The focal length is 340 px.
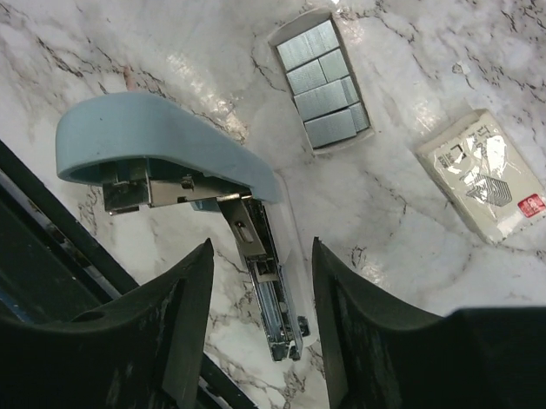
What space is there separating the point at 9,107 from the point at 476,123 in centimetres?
24.7

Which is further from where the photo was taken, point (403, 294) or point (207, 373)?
point (207, 373)

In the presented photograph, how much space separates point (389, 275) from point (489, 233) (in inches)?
2.13

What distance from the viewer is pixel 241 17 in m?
0.161

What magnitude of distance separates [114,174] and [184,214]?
0.117 metres

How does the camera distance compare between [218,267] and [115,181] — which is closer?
[115,181]

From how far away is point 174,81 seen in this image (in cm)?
17.6

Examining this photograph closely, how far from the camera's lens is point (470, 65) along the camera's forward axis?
14.8 centimetres

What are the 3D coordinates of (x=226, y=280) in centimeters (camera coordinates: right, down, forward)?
(-2.8, 4.6, 20.6)

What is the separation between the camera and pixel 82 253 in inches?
8.79

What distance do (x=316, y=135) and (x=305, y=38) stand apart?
0.143ft

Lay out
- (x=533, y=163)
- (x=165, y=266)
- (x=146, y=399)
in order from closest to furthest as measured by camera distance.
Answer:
(x=146, y=399), (x=533, y=163), (x=165, y=266)

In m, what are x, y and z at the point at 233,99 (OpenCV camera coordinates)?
(-0.020, -0.053, 0.173)

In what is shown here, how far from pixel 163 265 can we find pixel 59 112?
0.107 metres

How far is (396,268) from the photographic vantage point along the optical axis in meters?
0.183

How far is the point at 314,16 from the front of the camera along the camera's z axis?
0.500ft

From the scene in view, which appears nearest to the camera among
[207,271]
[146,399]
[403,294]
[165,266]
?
[146,399]

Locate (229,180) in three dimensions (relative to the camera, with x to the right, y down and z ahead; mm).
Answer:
(-14, -8, 108)

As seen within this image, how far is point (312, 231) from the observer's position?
18.6 centimetres

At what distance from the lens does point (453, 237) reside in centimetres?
17.2

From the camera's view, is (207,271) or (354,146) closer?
(207,271)

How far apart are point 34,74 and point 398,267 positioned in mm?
228

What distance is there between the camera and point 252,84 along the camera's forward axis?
16.9cm
